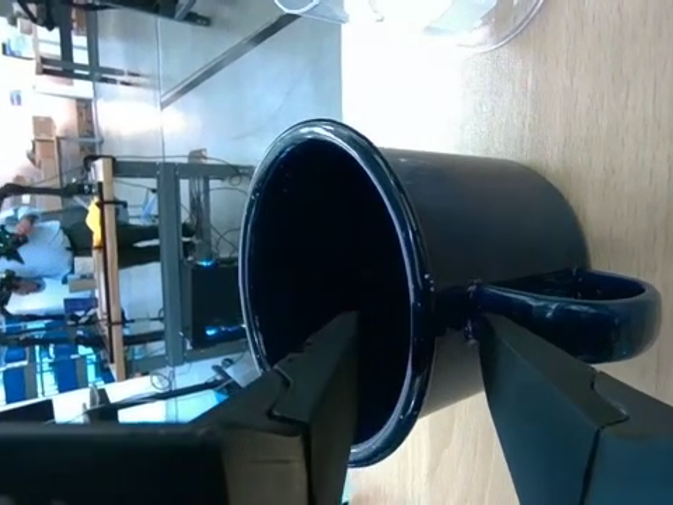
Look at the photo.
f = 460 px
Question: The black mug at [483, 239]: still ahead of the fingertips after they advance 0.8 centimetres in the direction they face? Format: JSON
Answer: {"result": true}

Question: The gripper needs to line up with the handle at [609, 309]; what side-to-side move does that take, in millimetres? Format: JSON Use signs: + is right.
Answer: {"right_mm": 38}

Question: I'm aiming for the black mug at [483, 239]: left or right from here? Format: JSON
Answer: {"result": "right"}

